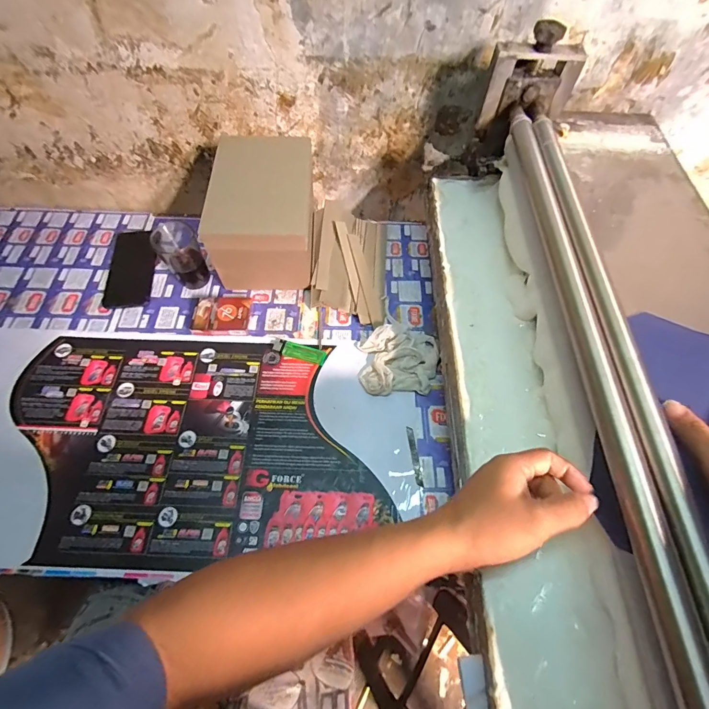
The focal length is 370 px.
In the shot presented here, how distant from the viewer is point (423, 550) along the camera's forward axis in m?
0.270

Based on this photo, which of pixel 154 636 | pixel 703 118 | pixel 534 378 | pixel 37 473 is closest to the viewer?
pixel 154 636

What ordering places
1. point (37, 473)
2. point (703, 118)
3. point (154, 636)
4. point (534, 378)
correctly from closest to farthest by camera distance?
point (154, 636), point (534, 378), point (37, 473), point (703, 118)

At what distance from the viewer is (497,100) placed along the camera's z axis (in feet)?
1.728

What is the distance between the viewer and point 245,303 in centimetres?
59.3

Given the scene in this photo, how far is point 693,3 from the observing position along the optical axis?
0.528 metres

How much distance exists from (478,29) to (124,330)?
71.3 centimetres

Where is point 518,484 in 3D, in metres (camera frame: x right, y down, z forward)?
(0.127, 0.100, 0.286)

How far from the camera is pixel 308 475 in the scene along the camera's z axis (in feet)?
1.614

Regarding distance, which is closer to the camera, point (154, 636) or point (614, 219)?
point (154, 636)

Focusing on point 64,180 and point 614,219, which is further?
point 64,180

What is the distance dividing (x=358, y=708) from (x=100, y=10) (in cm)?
151.9

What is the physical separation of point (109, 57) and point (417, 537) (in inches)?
30.82

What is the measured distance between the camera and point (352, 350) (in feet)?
1.897

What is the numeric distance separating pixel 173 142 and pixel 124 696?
78.1cm

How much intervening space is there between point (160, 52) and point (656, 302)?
29.93 inches

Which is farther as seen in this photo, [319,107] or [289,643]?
[319,107]

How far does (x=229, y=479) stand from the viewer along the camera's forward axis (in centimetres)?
48.8

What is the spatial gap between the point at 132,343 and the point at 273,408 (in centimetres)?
25.8

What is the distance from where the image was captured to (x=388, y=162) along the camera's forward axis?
72.9 cm

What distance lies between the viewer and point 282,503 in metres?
0.474

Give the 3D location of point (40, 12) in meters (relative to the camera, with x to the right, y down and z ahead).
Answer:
(-0.440, -0.481, 0.519)

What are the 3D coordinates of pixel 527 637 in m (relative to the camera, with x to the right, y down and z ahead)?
(0.153, 0.250, 0.326)
